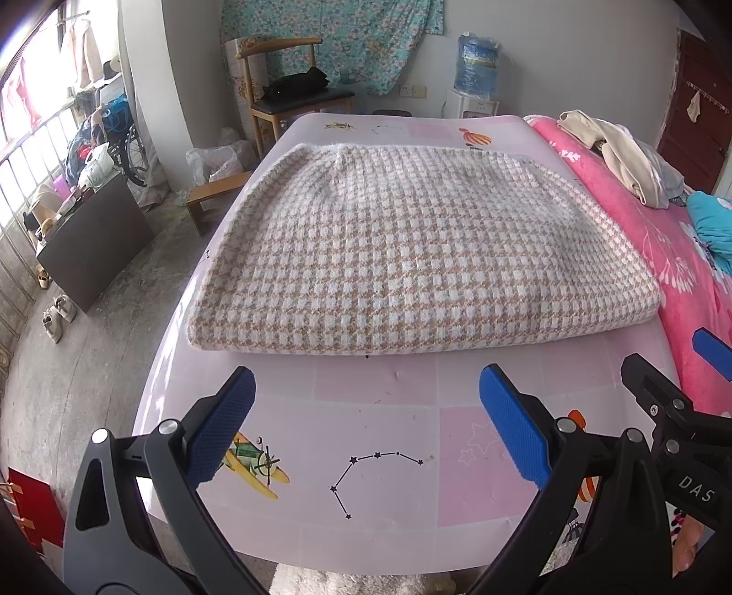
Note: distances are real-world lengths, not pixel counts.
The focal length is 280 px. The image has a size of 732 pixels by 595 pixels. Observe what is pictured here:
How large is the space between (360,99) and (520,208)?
1.698 m

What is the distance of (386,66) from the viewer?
4.311ft

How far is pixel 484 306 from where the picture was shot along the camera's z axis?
198 mm

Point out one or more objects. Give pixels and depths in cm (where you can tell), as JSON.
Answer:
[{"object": "floral wall hanging", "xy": [333, 41]}, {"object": "pale pink printed mat", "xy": [393, 439], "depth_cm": 18.6}, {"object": "wooden chair", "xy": [311, 100], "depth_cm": 95.9}, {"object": "water dispenser bottle", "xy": [476, 63]}]

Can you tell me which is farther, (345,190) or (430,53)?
(430,53)

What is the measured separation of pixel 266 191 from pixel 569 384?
1.205 ft

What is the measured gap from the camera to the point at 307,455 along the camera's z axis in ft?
0.591

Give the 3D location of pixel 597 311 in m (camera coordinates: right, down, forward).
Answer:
(0.207, 0.018, 0.191)

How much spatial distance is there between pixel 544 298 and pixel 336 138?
0.472 m

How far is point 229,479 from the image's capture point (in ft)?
0.539

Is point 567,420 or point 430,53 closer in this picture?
point 567,420

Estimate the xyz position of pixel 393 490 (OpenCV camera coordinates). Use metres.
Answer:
(0.018, 0.142, 0.164)

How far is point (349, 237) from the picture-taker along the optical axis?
0.767 ft

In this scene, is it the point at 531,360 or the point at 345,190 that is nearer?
the point at 531,360

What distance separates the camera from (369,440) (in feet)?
0.613

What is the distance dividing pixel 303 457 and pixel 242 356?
0.335 ft

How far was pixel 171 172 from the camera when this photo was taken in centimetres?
123.0

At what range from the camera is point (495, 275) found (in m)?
0.206
